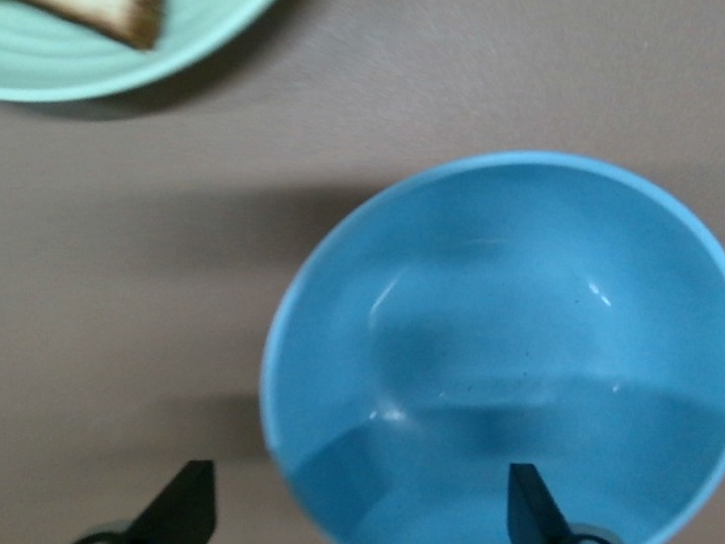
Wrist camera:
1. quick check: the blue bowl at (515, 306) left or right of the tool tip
right
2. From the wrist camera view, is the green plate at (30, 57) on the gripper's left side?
yep
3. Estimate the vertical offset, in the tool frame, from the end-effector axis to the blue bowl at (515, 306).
up: 5.3 centimeters
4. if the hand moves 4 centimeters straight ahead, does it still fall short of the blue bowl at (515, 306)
nope
